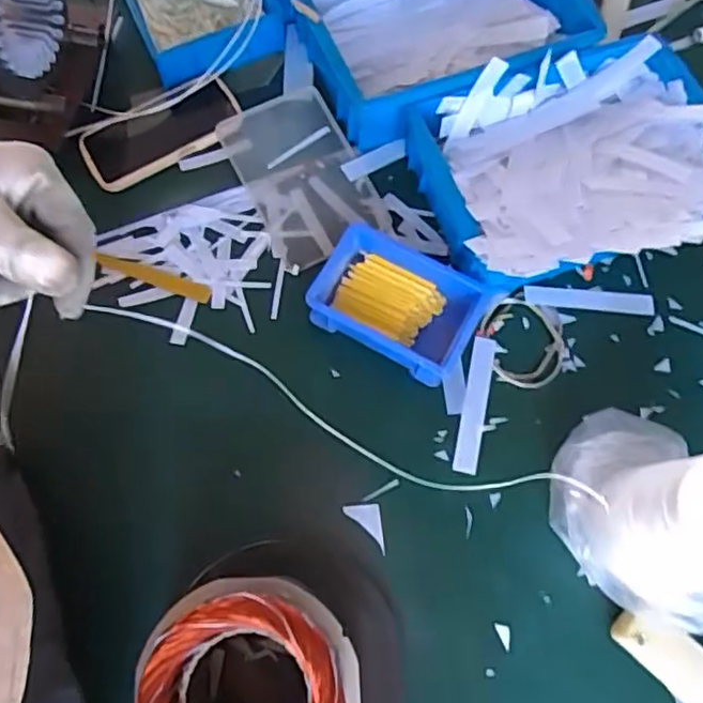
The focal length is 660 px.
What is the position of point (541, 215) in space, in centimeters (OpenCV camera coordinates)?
(16.8, -12.2, 60.0)

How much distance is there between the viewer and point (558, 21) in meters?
0.701

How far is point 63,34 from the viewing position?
0.678 m

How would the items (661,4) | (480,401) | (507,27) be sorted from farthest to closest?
1. (661,4)
2. (507,27)
3. (480,401)

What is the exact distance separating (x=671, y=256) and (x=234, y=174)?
46.1 centimetres

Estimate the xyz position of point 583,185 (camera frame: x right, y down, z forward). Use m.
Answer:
(0.212, -0.153, 0.618)

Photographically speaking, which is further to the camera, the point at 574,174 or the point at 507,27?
the point at 507,27

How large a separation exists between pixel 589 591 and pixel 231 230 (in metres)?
0.471

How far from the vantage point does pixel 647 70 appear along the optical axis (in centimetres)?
67.5

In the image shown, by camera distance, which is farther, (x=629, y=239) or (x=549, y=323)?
(x=549, y=323)

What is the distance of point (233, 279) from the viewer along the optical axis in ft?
2.188

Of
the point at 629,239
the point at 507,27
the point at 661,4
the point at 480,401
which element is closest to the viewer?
the point at 629,239

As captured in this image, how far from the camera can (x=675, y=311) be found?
68.1 centimetres

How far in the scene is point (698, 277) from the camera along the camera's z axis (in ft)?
2.282

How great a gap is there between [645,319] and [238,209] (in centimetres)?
42.6

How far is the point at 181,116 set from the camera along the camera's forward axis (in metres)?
0.717

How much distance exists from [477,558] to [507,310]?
0.233m

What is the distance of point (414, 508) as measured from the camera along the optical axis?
60.6cm

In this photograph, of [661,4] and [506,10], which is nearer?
[506,10]

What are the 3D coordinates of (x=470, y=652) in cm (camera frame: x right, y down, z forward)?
(9.7, 24.8, 57.3)

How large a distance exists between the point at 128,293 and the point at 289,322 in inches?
6.56

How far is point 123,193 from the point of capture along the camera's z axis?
2.256ft

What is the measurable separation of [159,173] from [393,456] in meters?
0.384
